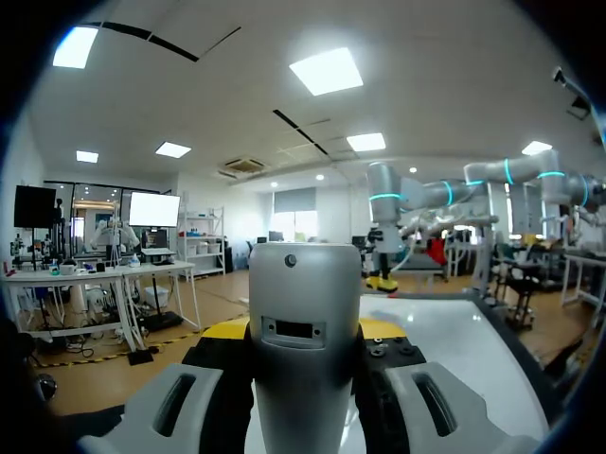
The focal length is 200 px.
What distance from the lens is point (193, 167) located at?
3.969 meters

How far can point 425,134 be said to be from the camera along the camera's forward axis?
256.7 centimetres

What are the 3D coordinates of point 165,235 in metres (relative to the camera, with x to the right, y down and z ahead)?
(-1.633, 0.022, 1.882)

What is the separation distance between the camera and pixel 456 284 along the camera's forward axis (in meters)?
3.060

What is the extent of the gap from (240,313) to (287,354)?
265.2 centimetres

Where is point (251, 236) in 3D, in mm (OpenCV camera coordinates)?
(-1702, 88, 5904)

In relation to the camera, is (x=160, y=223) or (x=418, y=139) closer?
(x=160, y=223)

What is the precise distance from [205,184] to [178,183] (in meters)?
0.789

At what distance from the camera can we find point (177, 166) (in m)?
3.728

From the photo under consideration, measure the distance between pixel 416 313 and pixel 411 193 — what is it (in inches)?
15.80

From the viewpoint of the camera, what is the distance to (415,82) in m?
1.487

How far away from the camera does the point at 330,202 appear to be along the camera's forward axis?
17.270 ft

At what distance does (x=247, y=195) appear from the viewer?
582.0 cm

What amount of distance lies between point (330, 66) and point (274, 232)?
4.757m

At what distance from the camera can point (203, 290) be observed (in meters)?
3.207

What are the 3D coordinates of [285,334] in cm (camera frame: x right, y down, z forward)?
(-0.9, 4.2, 7.6)

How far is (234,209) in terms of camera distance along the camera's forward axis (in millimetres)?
5428

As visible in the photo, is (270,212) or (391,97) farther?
(270,212)

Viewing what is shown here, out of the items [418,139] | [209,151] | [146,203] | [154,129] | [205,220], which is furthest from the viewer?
[205,220]

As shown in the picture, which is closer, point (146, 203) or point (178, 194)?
point (146, 203)

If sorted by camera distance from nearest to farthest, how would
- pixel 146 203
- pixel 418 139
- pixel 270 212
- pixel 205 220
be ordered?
pixel 146 203 < pixel 418 139 < pixel 205 220 < pixel 270 212

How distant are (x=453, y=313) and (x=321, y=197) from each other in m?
5.036

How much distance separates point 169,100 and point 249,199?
434.4cm
